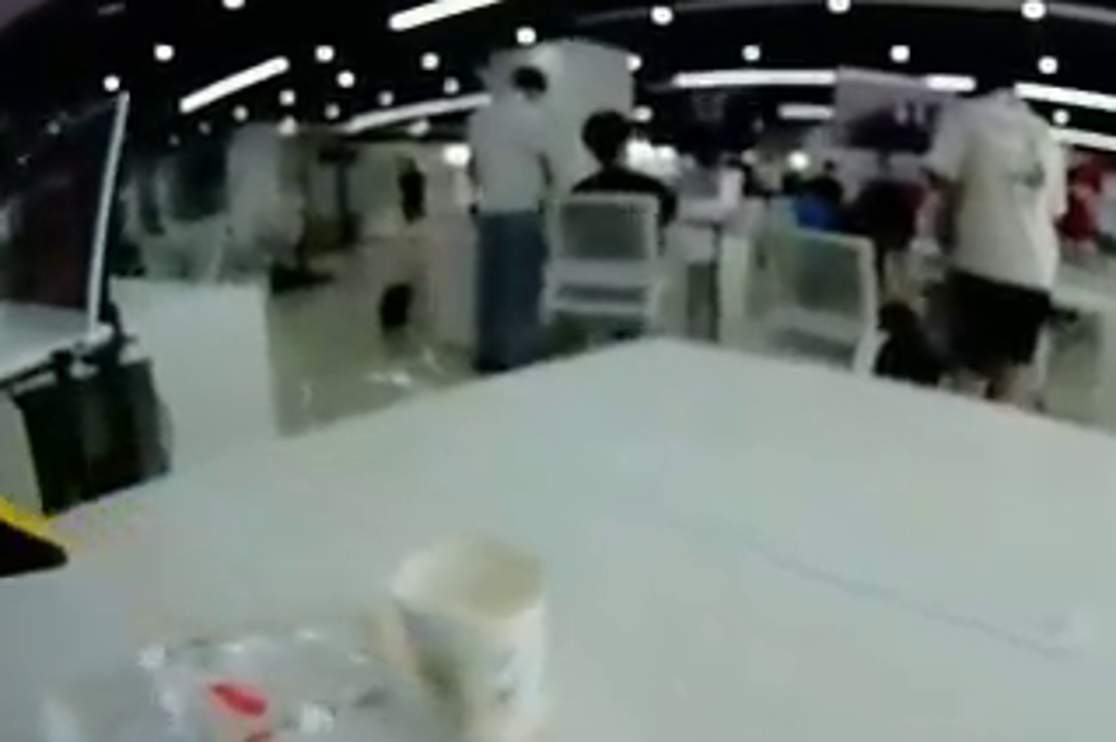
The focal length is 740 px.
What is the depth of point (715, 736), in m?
0.339
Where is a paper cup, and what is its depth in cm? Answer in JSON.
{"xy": [456, 631], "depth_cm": 30.3}
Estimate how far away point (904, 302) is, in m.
2.446
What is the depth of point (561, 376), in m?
0.991
